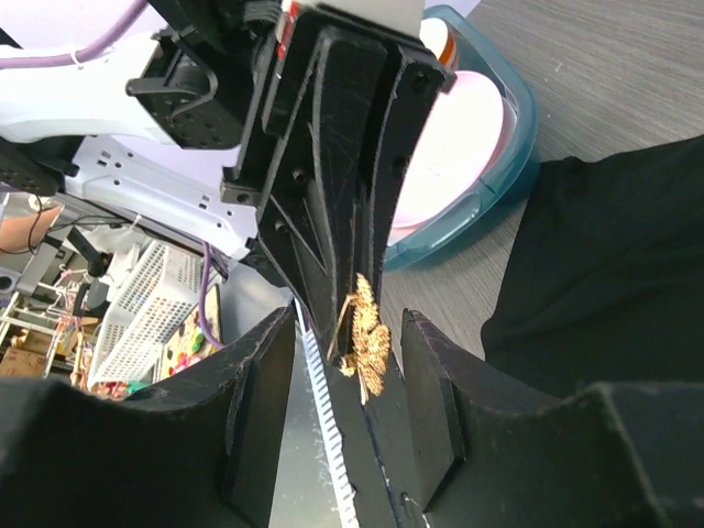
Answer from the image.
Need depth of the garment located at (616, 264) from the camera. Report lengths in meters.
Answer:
about 0.331 meters
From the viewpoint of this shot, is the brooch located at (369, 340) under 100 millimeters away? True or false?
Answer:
false
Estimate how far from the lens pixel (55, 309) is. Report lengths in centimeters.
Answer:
about 400.4 centimeters
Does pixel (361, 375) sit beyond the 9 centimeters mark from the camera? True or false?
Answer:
true
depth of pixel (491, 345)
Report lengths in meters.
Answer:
about 0.381 meters
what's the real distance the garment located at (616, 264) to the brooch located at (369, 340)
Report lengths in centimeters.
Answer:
about 26.5 centimeters
